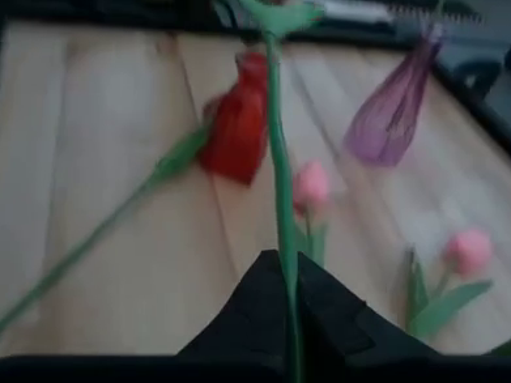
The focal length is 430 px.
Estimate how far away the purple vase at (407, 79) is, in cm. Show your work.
True size ~ 14.7 cm
Opposite edges: (366, 163), (435, 25)
Apparent size = sqrt((435 - 366)**2 + (163 - 25)**2) = 154 px
Distance from the camera = focal length * true size / apparent size = 430 * 14.7 / 154 = 41.0 cm
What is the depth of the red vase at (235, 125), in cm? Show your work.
True size ~ 11.0 cm
Opposite edges: (229, 177), (246, 52)
Apparent size = sqrt((246 - 229)**2 + (177 - 52)**2) = 126 px
Distance from the camera = focal length * true size / apparent size = 430 * 11.0 / 126 = 37.5 cm
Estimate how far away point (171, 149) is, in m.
0.407
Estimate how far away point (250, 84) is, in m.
0.345
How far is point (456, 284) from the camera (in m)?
0.364
